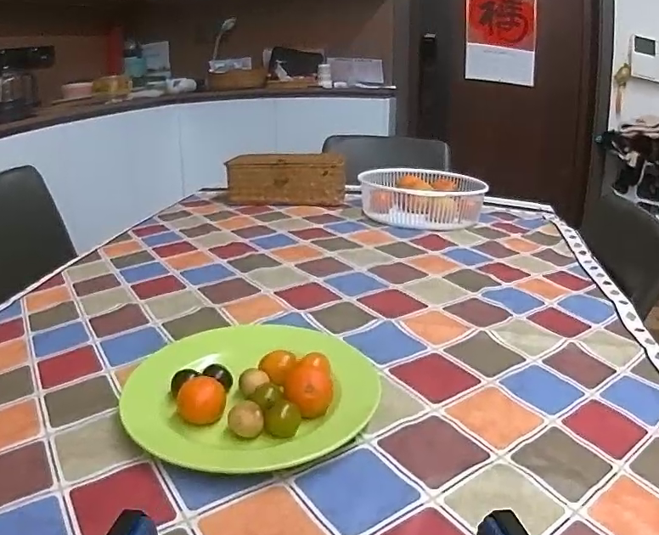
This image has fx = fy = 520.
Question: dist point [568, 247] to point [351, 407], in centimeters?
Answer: Around 66.7 cm

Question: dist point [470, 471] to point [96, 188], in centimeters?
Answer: Around 157.3 cm

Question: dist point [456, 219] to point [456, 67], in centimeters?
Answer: Around 165.6 cm

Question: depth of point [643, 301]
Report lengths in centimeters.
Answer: Around 63.8 cm

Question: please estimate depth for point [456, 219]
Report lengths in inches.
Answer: Around 37.7 in

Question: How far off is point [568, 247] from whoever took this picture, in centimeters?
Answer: Around 89.7 cm

